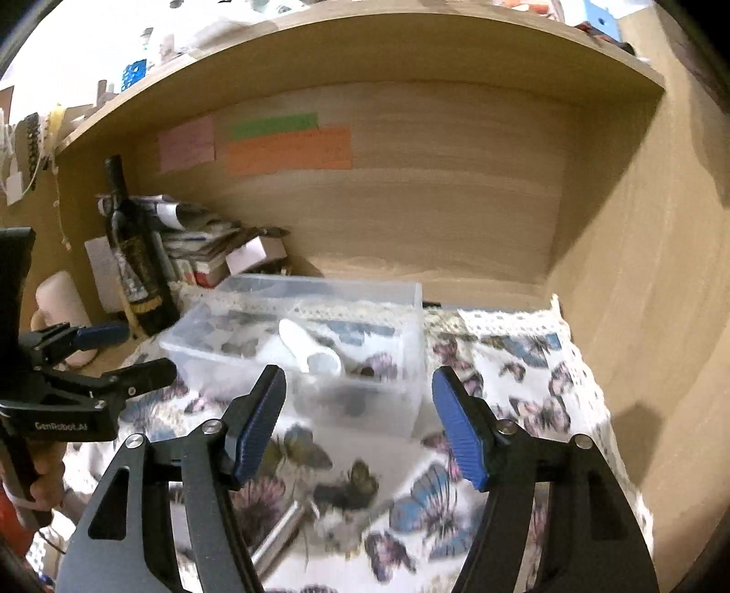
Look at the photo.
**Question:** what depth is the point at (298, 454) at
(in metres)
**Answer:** About 0.219 metres

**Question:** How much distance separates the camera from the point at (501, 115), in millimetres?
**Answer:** About 281 millimetres

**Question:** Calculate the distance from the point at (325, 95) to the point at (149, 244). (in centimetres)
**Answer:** About 33.4 centimetres

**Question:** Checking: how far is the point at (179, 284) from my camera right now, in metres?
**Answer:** About 0.380 metres

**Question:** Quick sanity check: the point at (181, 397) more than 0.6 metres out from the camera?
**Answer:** No

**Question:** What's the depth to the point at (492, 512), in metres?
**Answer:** About 0.043 metres

